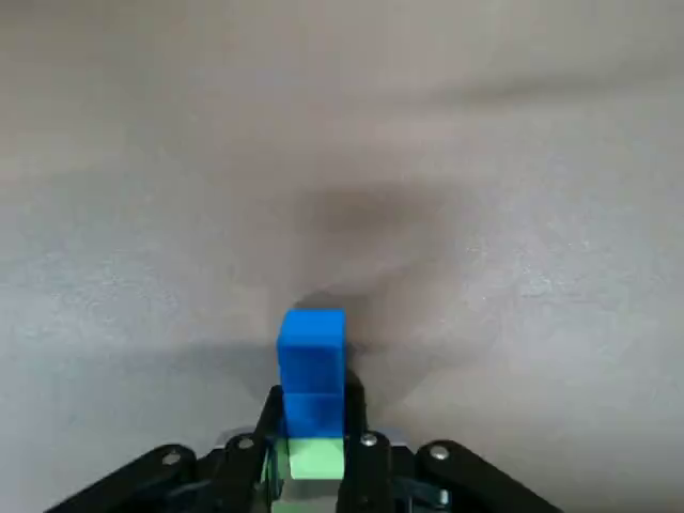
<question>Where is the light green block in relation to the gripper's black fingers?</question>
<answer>The light green block is between the two black fingers.</answer>
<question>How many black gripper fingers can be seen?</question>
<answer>Two</answer>
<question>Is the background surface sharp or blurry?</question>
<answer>Rather soft and blurry</answer>
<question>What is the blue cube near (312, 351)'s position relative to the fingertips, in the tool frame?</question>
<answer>0.0 cm to the left, 3.1 cm up, 3.0 cm back</answer>
